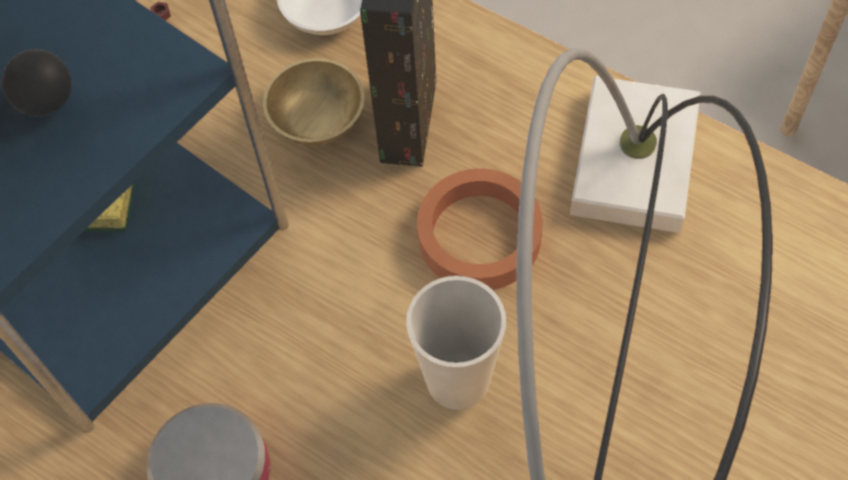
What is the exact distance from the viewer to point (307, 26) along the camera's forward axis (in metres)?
1.03

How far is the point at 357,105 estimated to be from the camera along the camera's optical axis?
1.00m

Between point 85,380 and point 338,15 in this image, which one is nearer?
point 85,380

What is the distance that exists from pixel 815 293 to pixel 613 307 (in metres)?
0.16

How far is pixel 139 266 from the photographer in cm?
93.9

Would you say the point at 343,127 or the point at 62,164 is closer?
the point at 62,164

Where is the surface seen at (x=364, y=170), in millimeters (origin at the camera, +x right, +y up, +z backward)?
(-50, 58, -991)

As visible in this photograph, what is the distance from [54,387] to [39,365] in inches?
1.40

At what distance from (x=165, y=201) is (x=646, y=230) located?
1.572ft

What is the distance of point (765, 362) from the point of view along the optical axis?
0.90 metres

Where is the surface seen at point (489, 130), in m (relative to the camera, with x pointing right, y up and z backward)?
(0.056, 0.093, -1.006)

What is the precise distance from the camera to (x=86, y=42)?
798 millimetres

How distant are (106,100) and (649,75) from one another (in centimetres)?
154.1

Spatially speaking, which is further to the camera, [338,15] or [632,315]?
[338,15]

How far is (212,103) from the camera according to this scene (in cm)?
78.2

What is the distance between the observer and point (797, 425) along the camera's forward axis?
871 millimetres

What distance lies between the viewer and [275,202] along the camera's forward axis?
927mm
